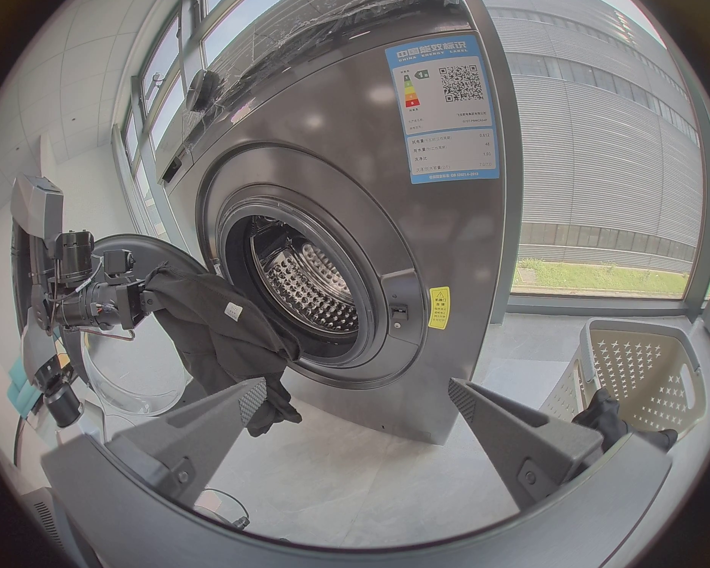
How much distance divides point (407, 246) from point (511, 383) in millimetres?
662

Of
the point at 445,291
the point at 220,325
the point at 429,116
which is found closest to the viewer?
the point at 429,116

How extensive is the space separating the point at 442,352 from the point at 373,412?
28.9cm

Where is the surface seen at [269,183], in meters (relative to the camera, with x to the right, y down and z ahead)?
(-0.100, -0.118, 0.205)

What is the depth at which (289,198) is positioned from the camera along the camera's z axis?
20.6 centimetres

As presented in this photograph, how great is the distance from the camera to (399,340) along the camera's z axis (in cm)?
24.9

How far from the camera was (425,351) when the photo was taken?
0.764 feet

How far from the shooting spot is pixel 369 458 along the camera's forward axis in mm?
424

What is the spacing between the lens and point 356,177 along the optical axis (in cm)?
15.5

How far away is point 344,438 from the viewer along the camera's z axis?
487mm

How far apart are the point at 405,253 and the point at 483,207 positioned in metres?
0.078

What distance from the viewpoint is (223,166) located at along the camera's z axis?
0.212m

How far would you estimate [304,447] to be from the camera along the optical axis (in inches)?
18.74

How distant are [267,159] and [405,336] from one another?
26.5cm

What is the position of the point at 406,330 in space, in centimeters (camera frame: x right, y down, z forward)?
(6.2, 5.7, 23.5)

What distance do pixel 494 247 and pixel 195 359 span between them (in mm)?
385

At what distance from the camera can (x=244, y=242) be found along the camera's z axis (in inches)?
14.09

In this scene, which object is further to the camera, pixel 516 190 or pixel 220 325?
pixel 516 190

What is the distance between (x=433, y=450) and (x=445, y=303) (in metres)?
0.490

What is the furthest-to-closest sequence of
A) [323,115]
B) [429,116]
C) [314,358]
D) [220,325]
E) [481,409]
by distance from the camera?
1. [314,358]
2. [220,325]
3. [323,115]
4. [429,116]
5. [481,409]

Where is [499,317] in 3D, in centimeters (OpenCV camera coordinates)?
(59.8, 14.3, 70.2)

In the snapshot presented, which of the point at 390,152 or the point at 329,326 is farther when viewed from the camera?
the point at 329,326

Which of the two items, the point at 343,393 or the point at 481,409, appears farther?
the point at 343,393
